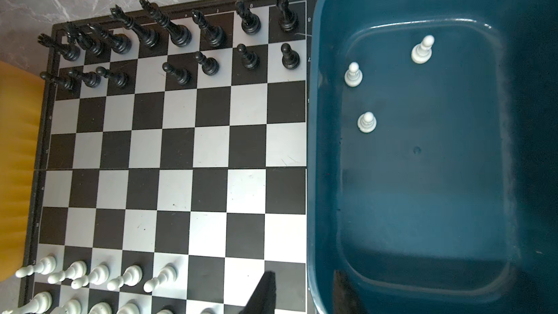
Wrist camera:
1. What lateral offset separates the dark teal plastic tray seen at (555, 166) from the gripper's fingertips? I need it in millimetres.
right: 165 mm
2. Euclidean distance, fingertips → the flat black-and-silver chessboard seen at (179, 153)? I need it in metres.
0.176 m
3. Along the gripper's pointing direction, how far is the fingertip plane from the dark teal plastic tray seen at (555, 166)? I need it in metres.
0.065 m
